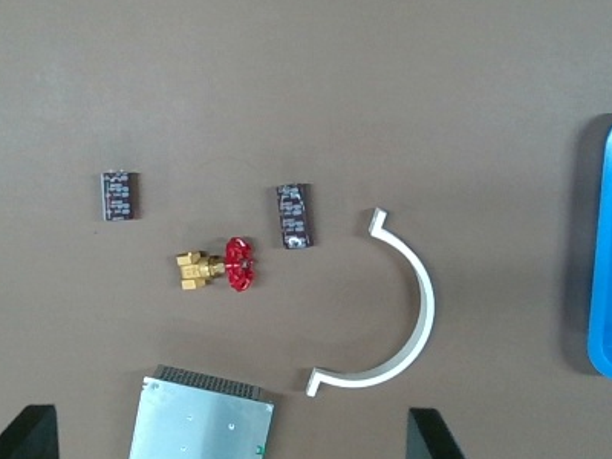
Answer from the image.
the camera and the spot at (363, 98) less than 30 cm apart? no
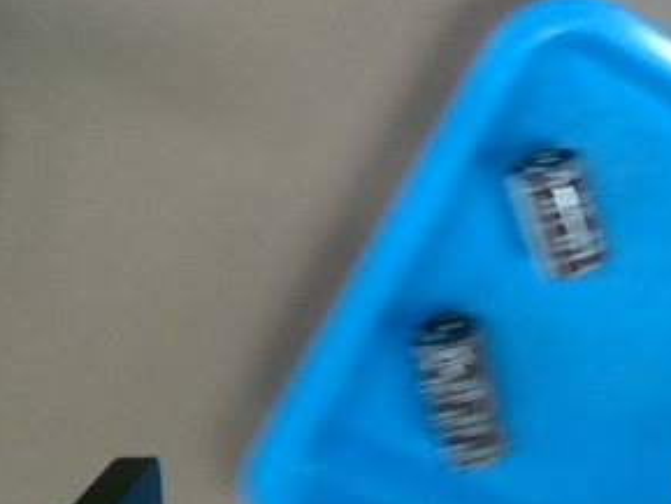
the camera and the spot at (337, 94) less than 20 cm apart? no
